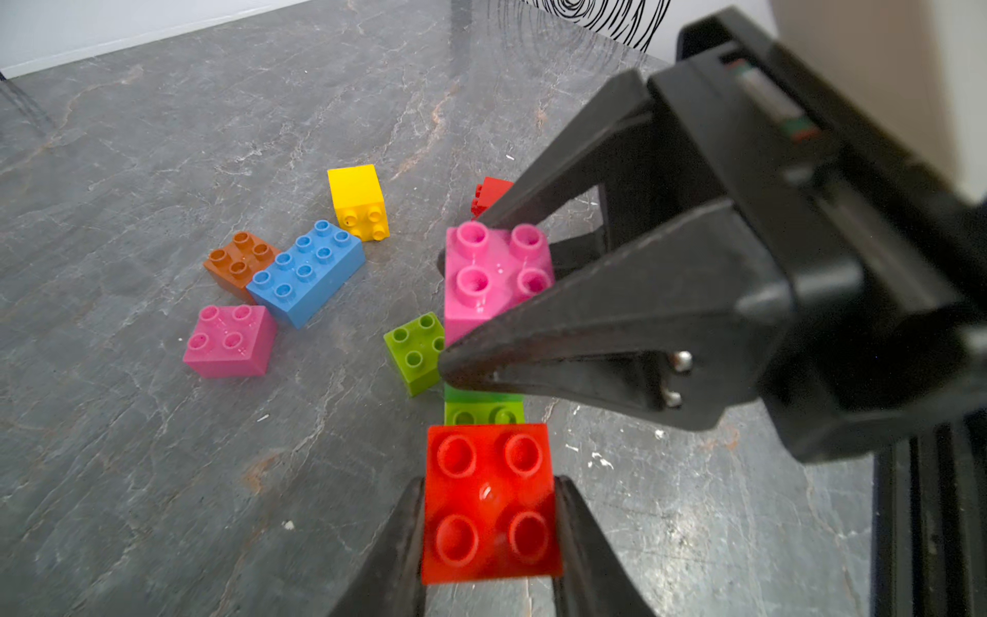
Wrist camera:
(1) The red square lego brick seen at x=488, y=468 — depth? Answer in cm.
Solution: The red square lego brick seen at x=488, y=468 sits about 8.6 cm away.
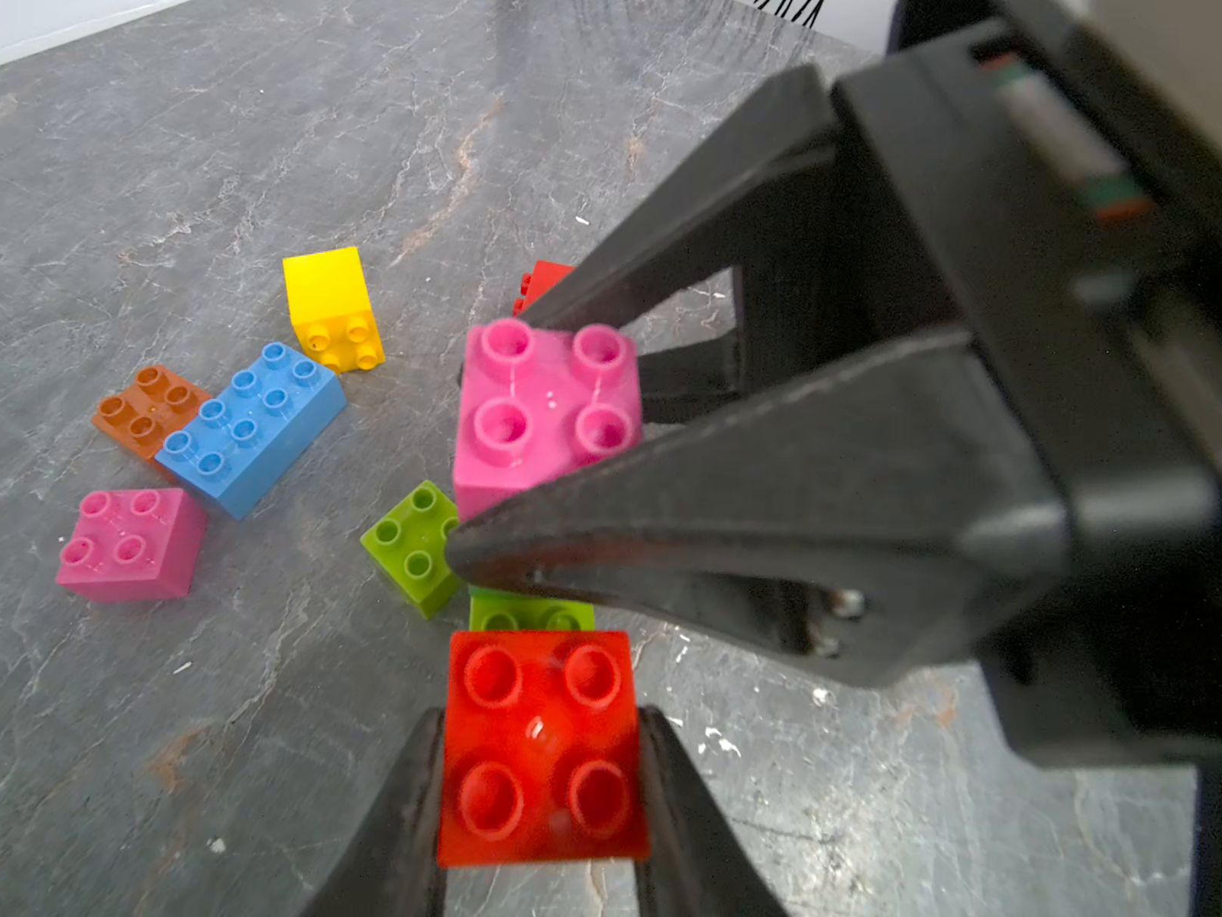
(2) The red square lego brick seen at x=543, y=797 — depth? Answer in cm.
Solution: The red square lego brick seen at x=543, y=797 sits about 8.0 cm away.
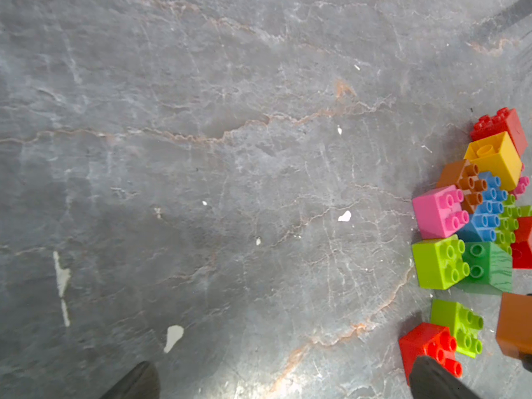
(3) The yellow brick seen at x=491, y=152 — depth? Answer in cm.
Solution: The yellow brick seen at x=491, y=152 sits about 25.6 cm away.
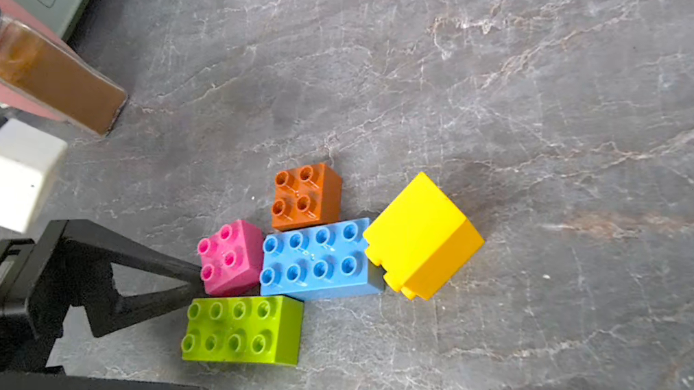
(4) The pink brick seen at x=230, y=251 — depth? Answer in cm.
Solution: The pink brick seen at x=230, y=251 sits about 25.5 cm away.
